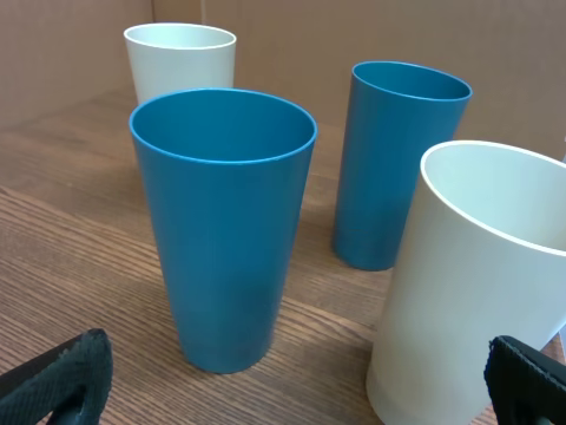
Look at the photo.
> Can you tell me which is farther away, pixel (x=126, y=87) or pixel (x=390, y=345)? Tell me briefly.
Looking at pixel (x=126, y=87) and pixel (x=390, y=345), the one further back is pixel (x=126, y=87).
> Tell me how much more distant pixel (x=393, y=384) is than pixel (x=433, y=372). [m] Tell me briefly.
Relative to pixel (x=433, y=372), pixel (x=393, y=384) is further back by 0.028 metres.
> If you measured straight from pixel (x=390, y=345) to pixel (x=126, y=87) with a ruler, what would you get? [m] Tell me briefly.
In the real scene, pixel (x=390, y=345) and pixel (x=126, y=87) are separated by 0.636 metres, point to point.
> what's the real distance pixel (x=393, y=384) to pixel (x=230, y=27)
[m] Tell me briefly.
Between pixel (x=393, y=384) and pixel (x=230, y=27), the distance is 0.575 metres.
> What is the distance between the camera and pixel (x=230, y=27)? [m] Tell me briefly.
Pixel (x=230, y=27) lies at roughly 0.610 metres from the camera.
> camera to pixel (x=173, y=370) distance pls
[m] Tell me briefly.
The distance between the lens and pixel (x=173, y=370) is 0.259 metres.
